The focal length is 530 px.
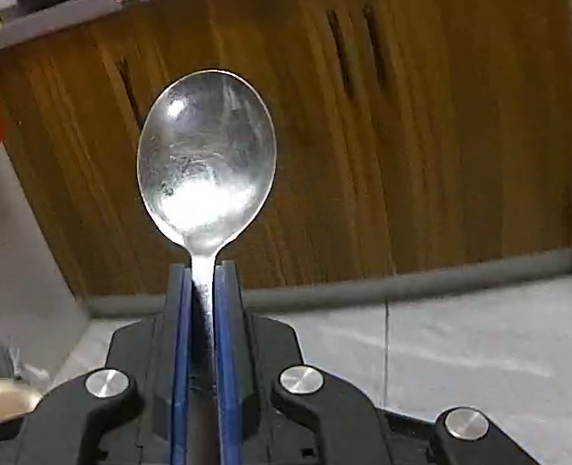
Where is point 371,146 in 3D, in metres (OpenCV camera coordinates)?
(0.161, -0.155, 0.961)

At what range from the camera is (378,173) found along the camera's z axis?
3.248 feet

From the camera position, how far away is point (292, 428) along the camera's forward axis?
78mm

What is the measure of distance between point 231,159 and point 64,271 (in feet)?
4.11

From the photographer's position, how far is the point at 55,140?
1.04 meters

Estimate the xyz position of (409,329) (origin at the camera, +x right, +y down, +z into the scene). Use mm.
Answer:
(272, 213, 1111)

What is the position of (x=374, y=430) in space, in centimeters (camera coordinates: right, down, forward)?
(1.4, 3.0, 7.4)

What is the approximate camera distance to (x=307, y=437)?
0.08 metres

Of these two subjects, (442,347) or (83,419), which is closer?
(83,419)

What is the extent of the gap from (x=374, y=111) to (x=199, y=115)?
0.83 meters

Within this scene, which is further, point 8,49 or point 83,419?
point 8,49

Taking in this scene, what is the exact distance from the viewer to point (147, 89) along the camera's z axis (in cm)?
94.8

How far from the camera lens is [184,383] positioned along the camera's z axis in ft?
0.27

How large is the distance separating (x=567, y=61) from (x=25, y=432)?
0.99 m

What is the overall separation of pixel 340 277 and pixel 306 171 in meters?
0.27

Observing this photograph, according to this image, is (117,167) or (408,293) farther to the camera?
(408,293)

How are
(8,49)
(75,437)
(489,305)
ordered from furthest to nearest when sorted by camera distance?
1. (489,305)
2. (8,49)
3. (75,437)

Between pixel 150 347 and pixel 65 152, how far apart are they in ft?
3.54

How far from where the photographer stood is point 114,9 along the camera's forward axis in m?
0.84

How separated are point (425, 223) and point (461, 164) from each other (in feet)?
0.48

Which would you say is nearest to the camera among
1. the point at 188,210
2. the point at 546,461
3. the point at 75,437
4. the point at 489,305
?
the point at 75,437

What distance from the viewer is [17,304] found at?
108.6cm

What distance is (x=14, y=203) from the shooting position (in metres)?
1.10
